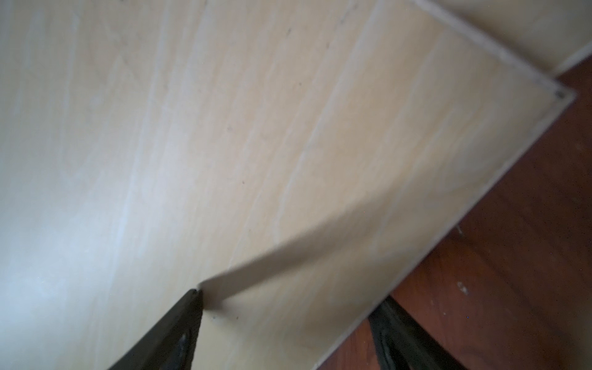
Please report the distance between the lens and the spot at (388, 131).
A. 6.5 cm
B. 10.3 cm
A.
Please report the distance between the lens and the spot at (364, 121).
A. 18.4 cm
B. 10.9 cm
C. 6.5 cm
C.
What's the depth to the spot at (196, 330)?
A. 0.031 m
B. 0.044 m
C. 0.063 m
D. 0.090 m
D.
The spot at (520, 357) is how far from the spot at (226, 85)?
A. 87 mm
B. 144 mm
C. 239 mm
B.
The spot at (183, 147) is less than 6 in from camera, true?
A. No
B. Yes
B.
